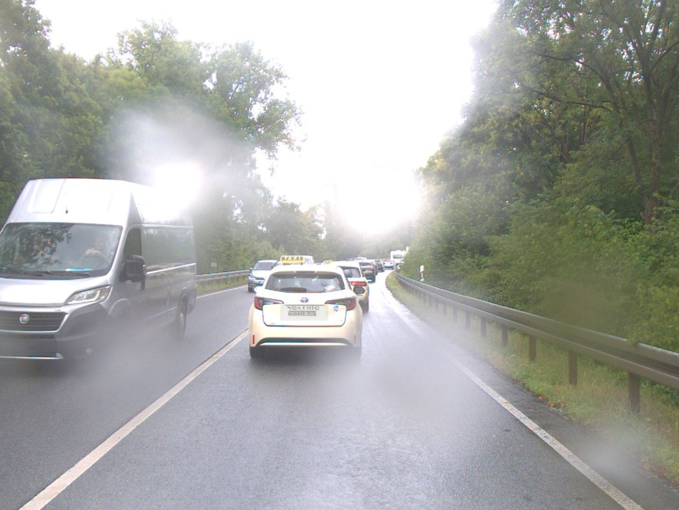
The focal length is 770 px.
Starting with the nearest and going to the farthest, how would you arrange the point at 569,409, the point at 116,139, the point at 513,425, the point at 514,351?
1. the point at 513,425
2. the point at 569,409
3. the point at 514,351
4. the point at 116,139

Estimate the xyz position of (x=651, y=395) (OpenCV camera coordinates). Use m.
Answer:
(3.54, 1.52, 8.69)

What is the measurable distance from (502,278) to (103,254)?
1252 cm

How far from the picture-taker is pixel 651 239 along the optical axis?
13936 mm

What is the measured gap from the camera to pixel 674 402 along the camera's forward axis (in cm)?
875

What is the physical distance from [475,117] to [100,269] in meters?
23.1

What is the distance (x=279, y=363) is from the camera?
1145cm

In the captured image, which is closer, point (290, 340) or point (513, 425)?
point (513, 425)

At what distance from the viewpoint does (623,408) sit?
757cm

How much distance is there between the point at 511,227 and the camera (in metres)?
26.0

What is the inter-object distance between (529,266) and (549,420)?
1048cm

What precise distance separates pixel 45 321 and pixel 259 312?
118 inches

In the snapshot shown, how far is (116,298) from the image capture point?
36.3 feet

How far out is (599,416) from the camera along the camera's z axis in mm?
7200

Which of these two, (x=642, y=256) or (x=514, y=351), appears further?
(x=514, y=351)

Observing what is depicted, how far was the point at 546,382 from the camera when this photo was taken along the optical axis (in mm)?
9057

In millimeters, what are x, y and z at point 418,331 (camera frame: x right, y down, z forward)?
(1741, 1607, 16800)

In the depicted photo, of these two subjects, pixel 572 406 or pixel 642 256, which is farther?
pixel 642 256

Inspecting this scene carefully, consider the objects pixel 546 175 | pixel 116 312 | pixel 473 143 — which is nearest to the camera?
pixel 116 312

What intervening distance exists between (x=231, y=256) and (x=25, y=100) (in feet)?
123

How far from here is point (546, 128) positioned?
3020 centimetres

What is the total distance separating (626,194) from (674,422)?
593 inches

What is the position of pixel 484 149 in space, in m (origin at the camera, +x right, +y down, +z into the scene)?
(5.43, -3.74, 28.66)
